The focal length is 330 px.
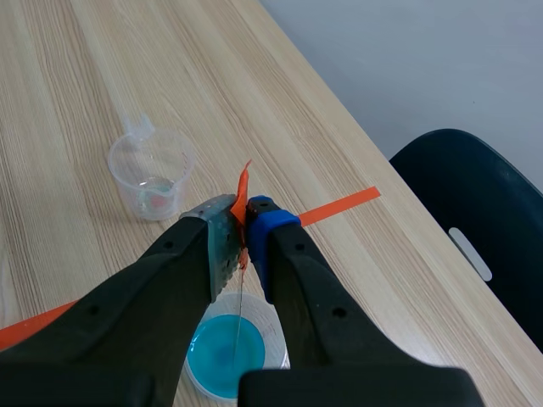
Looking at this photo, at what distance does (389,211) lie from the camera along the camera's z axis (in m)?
0.541

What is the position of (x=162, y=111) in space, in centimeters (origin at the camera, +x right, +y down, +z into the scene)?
(-18.4, -14.6, 53.4)

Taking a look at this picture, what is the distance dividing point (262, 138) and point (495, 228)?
42.4cm

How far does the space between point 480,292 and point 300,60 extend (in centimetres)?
54.7

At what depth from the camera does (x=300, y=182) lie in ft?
1.723

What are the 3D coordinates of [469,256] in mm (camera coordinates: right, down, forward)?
(359, 102, 611)

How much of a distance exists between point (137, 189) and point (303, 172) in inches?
10.50

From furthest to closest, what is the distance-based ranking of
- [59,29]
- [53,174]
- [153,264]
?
[59,29] > [53,174] > [153,264]

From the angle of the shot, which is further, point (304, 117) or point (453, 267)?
point (304, 117)

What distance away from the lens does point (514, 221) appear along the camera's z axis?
0.540 meters

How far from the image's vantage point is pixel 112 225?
1.355 ft

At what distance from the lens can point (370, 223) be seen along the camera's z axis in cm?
51.7

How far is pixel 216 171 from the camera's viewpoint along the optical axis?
49.7cm

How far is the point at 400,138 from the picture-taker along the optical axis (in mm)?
1110

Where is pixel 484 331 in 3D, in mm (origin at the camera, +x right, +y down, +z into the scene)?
(295, 186, 466)

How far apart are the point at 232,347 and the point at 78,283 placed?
0.187m

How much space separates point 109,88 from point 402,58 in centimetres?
74.8

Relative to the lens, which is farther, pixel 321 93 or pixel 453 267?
pixel 321 93

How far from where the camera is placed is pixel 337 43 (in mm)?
916

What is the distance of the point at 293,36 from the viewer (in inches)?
36.13

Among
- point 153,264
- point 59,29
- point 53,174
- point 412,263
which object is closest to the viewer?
point 153,264

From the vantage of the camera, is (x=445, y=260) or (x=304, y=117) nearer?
(x=445, y=260)

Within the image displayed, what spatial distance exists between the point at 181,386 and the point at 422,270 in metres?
0.362
